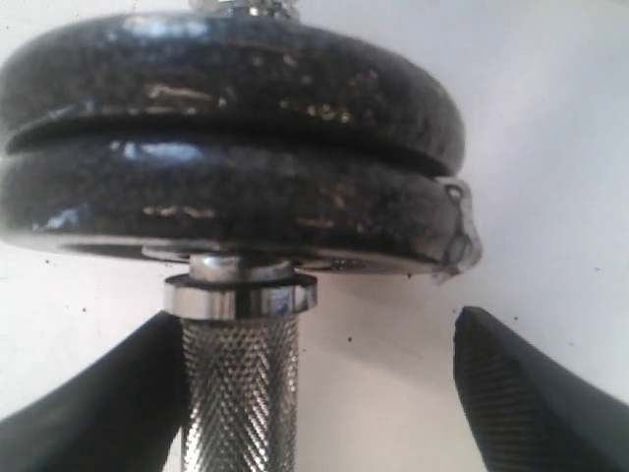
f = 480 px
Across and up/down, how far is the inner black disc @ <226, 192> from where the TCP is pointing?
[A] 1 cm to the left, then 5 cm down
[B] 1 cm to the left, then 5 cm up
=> [B] 1 cm to the left, then 5 cm up
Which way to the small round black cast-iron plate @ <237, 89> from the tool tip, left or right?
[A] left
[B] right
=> [A] left
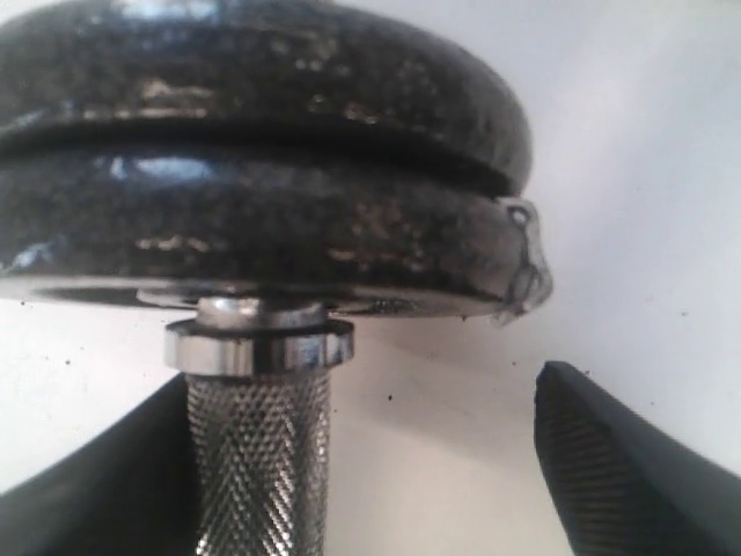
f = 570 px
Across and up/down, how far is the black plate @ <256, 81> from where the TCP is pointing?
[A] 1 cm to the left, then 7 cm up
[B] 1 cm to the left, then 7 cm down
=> [A] 1 cm to the left, then 7 cm up
